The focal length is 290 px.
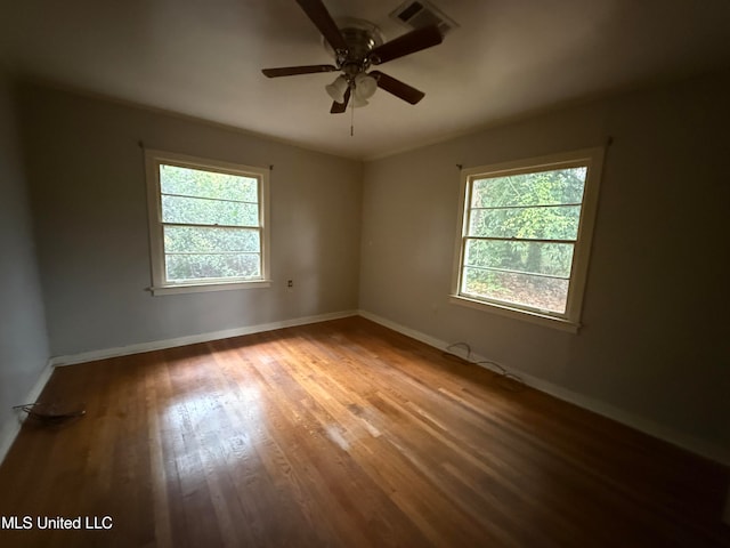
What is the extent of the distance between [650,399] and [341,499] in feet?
7.64

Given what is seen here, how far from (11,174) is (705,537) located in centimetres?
473

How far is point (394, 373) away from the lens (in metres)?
2.91

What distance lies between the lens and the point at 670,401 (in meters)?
2.06

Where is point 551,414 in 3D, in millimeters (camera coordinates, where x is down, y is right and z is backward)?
(1132, 1499, -2332)

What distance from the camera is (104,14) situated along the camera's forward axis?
5.24 feet

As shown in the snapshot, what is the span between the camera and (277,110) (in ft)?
9.17

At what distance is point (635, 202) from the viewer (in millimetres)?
2152

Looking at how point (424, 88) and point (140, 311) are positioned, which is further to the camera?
point (140, 311)

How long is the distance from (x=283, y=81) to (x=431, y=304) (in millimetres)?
2790

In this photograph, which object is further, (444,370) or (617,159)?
(444,370)

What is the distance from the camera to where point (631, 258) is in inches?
86.2

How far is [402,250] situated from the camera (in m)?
4.07

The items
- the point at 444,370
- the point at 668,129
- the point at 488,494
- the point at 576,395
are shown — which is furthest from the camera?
the point at 444,370

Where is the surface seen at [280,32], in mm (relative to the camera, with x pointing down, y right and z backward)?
(-1421, -500, -1709)

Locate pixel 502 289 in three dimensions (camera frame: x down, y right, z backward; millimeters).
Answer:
(161, 1433, -3025)

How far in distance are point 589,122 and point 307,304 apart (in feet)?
12.3

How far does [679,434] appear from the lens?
203 centimetres

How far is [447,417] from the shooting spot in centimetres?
224

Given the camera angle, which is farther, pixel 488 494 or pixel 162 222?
pixel 162 222

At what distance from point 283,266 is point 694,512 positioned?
404 centimetres

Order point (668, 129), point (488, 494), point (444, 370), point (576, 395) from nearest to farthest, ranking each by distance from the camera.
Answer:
1. point (488, 494)
2. point (668, 129)
3. point (576, 395)
4. point (444, 370)

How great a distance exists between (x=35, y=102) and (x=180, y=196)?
3.96 feet
